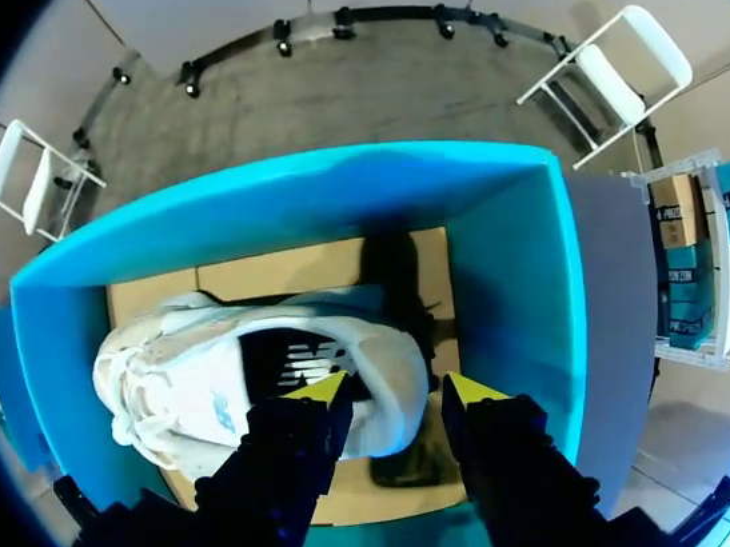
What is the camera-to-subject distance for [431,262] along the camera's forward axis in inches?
8.50

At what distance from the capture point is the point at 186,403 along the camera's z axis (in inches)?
4.81

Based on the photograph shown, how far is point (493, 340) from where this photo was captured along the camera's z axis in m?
0.153

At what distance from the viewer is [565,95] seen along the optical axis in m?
1.048

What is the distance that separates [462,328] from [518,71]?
61.50 inches

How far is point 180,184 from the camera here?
0.079 m

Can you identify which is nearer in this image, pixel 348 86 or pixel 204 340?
pixel 204 340

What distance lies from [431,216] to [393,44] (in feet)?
4.503

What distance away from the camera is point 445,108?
101.7cm

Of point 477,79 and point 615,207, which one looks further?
point 477,79

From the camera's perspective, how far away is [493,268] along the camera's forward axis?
142 millimetres

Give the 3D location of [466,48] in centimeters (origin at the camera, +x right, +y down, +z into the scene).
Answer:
(47.9, -116.3, 103.0)

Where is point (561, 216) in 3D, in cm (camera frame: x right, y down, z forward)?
(6.9, -2.0, 8.1)

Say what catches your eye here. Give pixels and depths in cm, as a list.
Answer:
- shoe [180, 368]: 12.1 cm
- box [515, 250]: 11.6 cm

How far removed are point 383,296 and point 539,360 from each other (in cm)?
12.5

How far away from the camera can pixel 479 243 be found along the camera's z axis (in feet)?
0.507

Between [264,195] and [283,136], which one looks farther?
[283,136]

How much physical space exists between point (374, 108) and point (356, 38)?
490mm
